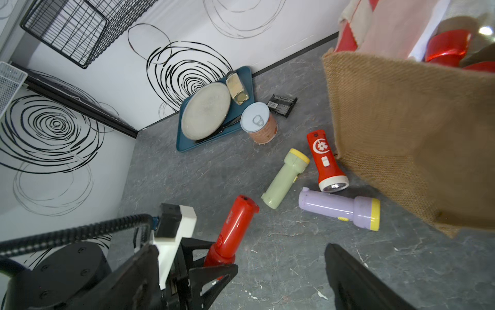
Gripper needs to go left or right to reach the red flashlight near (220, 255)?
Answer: left
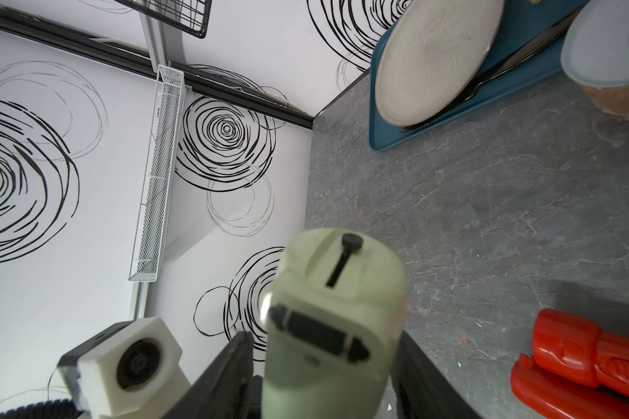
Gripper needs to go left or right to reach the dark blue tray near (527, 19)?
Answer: right
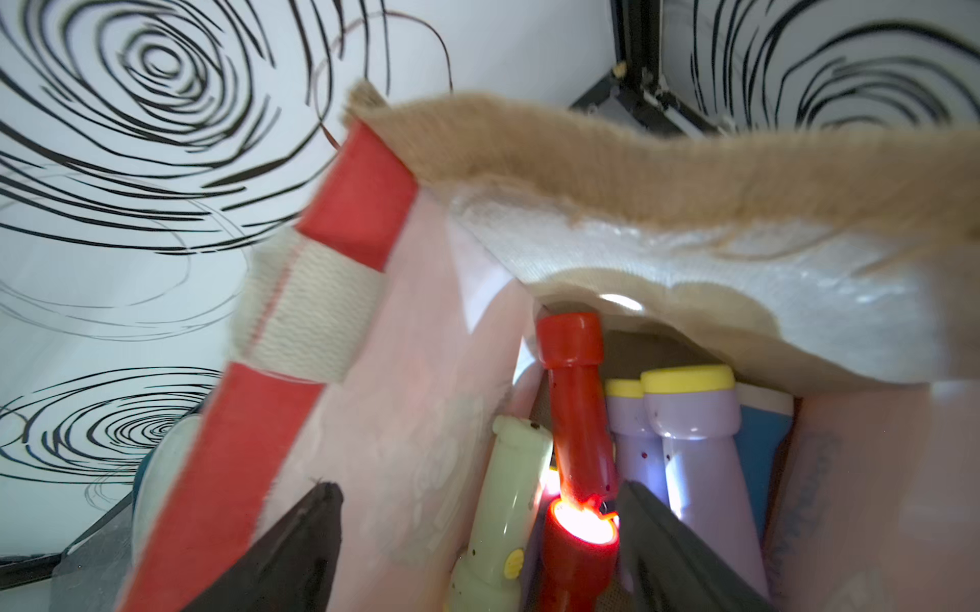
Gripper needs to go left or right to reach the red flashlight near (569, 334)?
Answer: right
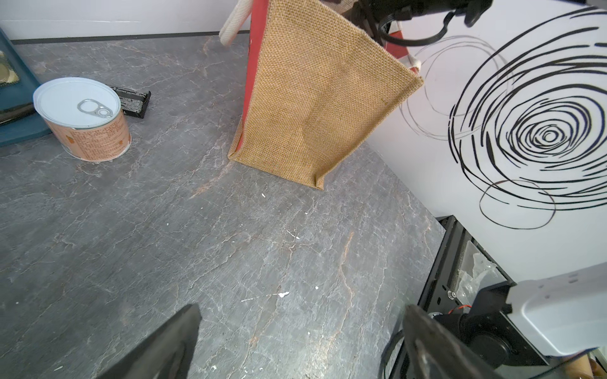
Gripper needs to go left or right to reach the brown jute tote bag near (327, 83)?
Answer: right
